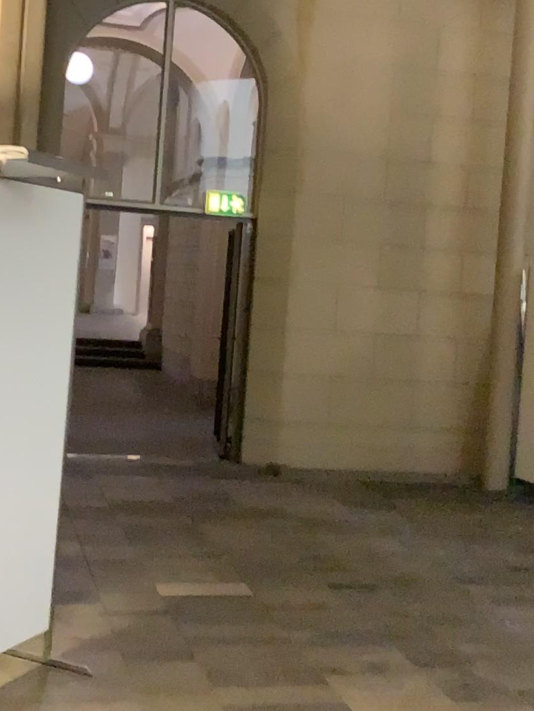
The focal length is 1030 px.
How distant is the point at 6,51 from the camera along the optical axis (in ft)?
12.9

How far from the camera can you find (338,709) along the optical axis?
13.2 feet

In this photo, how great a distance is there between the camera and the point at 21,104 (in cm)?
404

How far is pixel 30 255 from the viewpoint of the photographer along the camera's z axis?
385 centimetres

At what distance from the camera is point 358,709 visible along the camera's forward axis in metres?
4.04

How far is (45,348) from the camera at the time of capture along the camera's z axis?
3979 millimetres

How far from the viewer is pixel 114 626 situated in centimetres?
461
